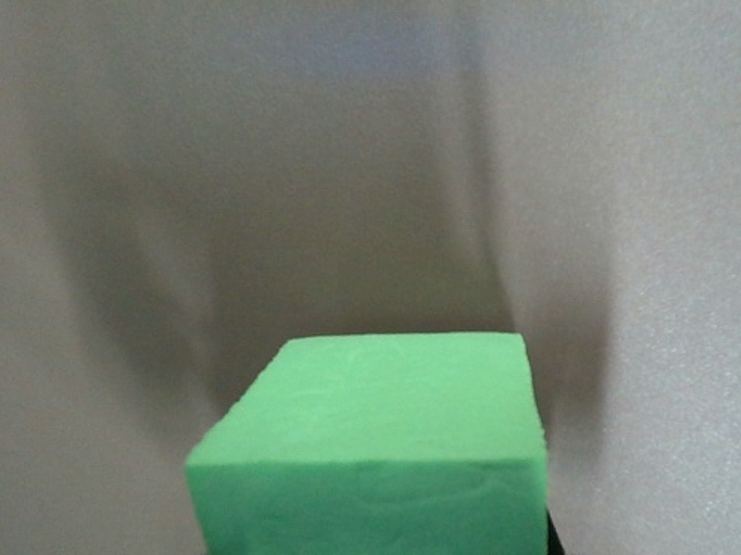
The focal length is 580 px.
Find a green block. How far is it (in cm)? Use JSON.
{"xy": [367, 488], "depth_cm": 9.2}
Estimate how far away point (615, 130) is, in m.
0.134
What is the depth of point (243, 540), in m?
0.098
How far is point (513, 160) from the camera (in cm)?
14.0
